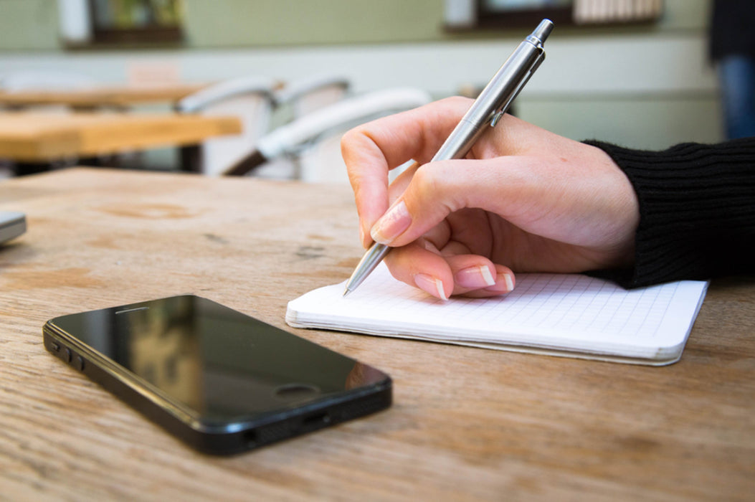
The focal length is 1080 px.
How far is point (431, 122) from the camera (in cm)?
43.5
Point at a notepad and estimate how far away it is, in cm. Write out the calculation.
Location: (518, 315)
Edge pixels: (289, 309), (694, 320)
Apparent size = √((694 − 289)² + (320 − 309)²) = 405 px
Physical size ≈ 13.5 cm
Distance = focal length × physical size ÷ apparent size = 1080 × 13.5 ÷ 405 = 36.0 cm
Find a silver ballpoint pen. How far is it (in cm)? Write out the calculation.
Location: (475, 123)
Edge pixels: (343, 295), (552, 24)
Apparent size = √((552 − 343)² + (295 − 24)²) = 342 px
Physical size ≈ 12.5 cm
Distance = focal length × physical size ÷ apparent size = 1080 × 12.5 ÷ 342 = 39.5 cm
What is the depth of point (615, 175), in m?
0.40
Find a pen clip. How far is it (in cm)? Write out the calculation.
Location: (516, 90)
Edge pixels: (490, 126), (544, 52)
Apparent size = √((544 − 490)² + (126 − 52)²) = 92 px
Physical size ≈ 3.4 cm
Distance = focal length × physical size ÷ apparent size = 1080 × 3.4 ÷ 92 = 39.9 cm
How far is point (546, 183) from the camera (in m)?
0.38
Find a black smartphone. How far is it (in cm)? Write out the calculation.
Location: (214, 371)
Edge pixels: (42, 331), (386, 406)
Apparent size = √((386 − 42)² + (406 − 331)²) = 352 px
Physical size ≈ 9.9 cm
Distance = focal length × physical size ÷ apparent size = 1080 × 9.9 ÷ 352 = 30.4 cm
